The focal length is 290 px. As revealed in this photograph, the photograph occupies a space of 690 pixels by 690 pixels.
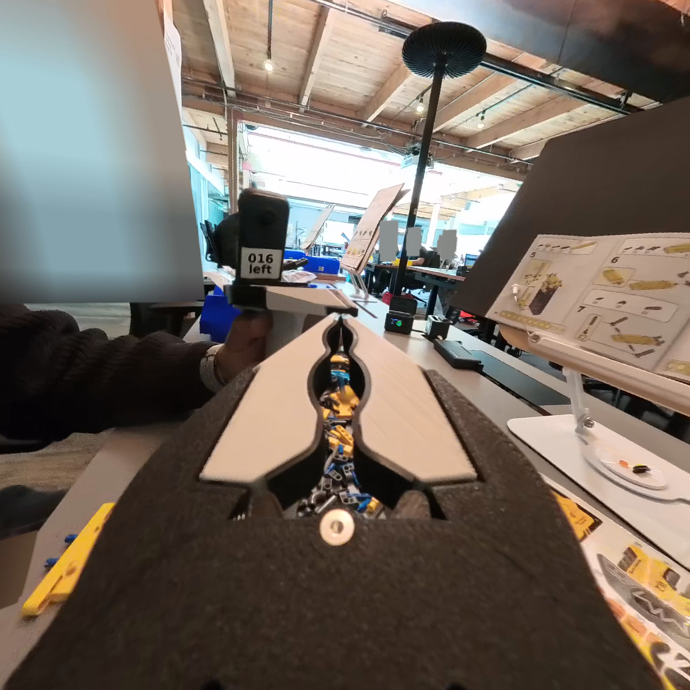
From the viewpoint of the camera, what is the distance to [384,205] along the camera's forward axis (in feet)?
4.57

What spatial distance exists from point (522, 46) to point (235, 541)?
3.32 metres

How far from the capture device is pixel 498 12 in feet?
6.60

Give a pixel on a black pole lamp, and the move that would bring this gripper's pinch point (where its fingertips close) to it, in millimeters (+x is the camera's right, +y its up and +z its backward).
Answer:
[418,187], offset (417, 885, -1500)

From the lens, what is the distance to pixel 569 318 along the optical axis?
32.0 cm

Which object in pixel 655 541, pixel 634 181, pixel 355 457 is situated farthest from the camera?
pixel 634 181

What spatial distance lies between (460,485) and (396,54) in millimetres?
5534

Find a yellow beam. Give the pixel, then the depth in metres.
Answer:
(67, 560), 0.185 metres

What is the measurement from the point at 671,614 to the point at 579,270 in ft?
1.00

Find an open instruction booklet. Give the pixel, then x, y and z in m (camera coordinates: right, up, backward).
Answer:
[597,295], at (0.267, 0.053, -0.306)

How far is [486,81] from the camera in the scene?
417.0cm

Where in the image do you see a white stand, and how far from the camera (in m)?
(552, 444), 0.379 m

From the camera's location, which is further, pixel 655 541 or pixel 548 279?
pixel 548 279

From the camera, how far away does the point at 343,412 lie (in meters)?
0.39

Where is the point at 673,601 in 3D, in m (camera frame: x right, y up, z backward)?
(0.241, -0.188, -0.212)

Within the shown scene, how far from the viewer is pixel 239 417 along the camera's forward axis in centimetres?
7.9

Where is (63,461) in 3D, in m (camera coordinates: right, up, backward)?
(-1.174, -0.486, -1.205)

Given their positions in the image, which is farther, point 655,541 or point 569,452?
point 569,452

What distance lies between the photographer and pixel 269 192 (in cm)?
25.9

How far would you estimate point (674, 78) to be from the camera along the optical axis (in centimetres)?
243.8

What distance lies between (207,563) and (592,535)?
34.8 cm
